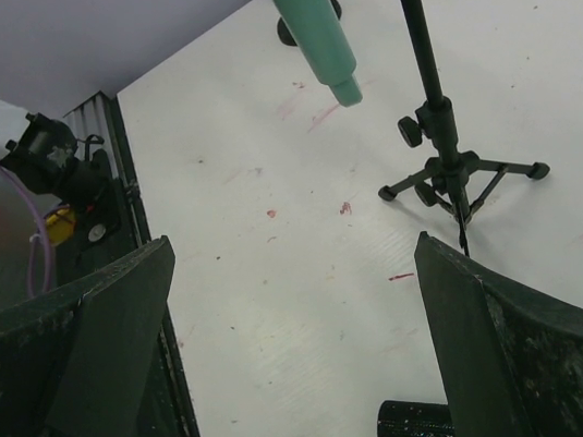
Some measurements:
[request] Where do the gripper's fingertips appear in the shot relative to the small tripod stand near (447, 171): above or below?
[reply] below
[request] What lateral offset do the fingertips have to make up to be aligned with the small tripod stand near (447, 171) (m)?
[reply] right 0.112 meters
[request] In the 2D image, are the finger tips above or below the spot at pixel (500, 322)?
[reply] above
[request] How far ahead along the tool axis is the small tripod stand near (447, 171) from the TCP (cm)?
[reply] 14.1 centimeters
